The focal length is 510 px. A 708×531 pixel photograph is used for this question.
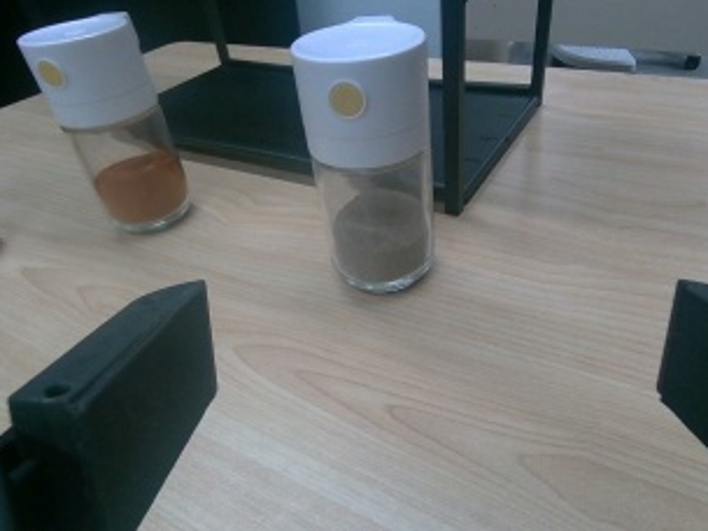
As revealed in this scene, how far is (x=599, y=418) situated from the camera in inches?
9.09

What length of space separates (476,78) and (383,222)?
39.7cm

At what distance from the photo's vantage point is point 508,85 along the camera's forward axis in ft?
1.723

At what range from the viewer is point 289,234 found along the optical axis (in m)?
0.373

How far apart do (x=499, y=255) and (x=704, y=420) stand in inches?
10.05

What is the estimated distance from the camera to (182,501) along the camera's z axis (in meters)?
0.219

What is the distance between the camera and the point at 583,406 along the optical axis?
0.774ft

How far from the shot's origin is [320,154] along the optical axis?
0.901 feet

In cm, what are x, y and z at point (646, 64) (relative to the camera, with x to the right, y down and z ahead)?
(130.9, -90.3, 216.7)

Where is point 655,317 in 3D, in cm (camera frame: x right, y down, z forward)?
(17.3, 3.0, 27.6)

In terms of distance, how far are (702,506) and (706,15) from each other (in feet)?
5.475

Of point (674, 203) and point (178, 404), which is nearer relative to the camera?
point (178, 404)

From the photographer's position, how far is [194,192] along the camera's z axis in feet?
1.460

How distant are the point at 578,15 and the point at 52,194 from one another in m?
1.614

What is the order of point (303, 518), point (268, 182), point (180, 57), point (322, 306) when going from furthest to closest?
point (180, 57) > point (268, 182) > point (322, 306) > point (303, 518)

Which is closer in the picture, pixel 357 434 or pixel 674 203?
pixel 357 434

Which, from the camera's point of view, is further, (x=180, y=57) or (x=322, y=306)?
(x=180, y=57)

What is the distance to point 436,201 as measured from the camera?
1.272 ft

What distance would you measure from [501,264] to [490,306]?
0.139 feet

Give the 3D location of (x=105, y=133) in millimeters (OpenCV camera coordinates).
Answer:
(-165, -88, 352)

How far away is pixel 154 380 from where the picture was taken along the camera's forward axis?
0.074 metres

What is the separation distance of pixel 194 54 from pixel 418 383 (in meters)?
0.745

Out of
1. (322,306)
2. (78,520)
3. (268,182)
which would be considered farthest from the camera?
(268,182)
